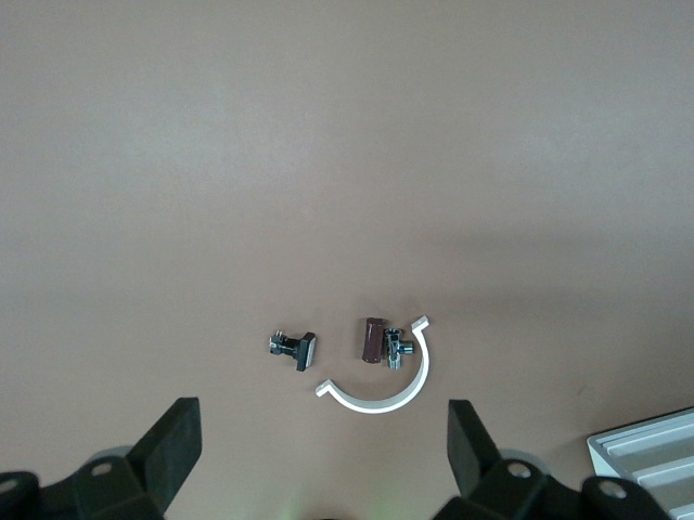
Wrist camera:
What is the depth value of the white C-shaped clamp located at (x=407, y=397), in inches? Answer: Around 24.5 inches
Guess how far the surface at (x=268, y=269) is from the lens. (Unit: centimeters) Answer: Around 61.1 centimeters
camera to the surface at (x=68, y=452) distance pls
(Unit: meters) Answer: Around 0.672 meters
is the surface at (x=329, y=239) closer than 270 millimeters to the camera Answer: No
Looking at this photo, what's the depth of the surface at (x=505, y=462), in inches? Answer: Around 4.4 inches
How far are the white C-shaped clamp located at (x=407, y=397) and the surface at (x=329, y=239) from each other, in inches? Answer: Around 10.2 inches
